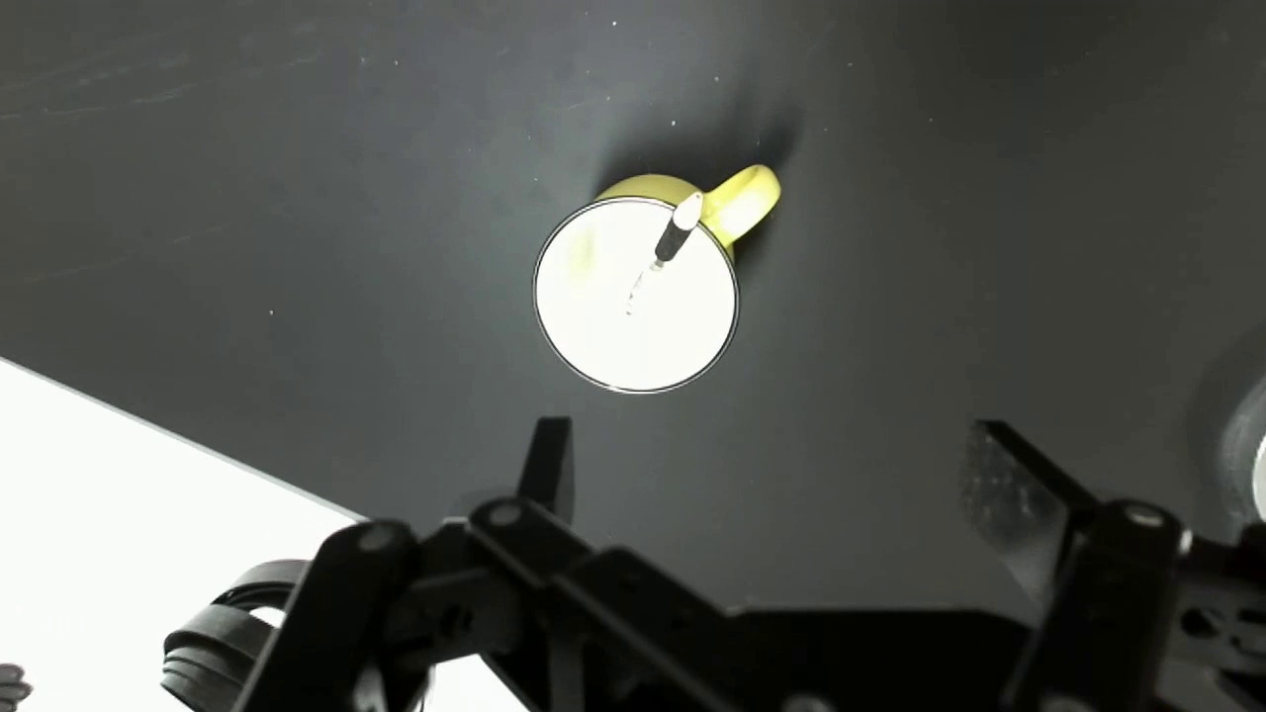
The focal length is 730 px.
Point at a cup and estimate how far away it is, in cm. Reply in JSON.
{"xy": [639, 352], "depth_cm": 34.2}
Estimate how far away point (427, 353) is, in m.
0.463
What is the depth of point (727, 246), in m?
0.330
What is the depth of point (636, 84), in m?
0.377
